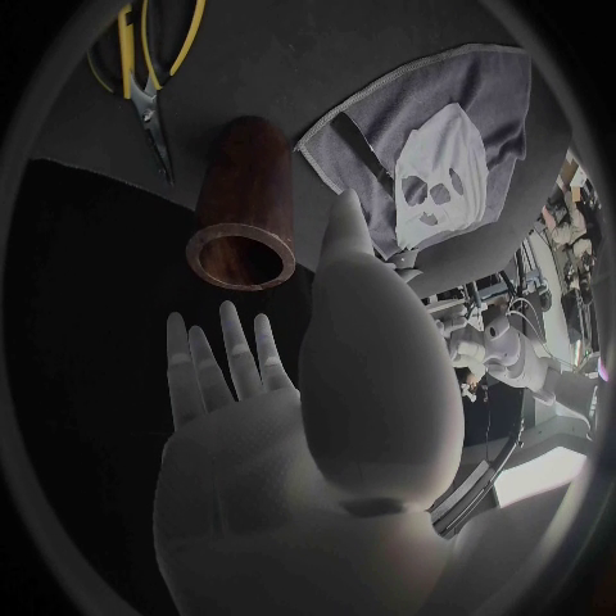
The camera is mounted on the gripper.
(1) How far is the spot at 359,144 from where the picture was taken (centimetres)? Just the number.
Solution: 14.4
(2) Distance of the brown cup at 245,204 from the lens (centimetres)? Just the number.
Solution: 9.8
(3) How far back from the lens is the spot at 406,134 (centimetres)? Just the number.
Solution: 12.8
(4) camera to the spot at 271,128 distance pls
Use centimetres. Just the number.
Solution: 12.5
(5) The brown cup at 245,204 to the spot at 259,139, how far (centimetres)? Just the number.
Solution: 6.3
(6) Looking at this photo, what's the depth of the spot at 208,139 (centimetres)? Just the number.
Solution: 12.8
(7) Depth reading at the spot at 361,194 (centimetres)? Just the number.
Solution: 19.9
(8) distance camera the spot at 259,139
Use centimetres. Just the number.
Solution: 11.5
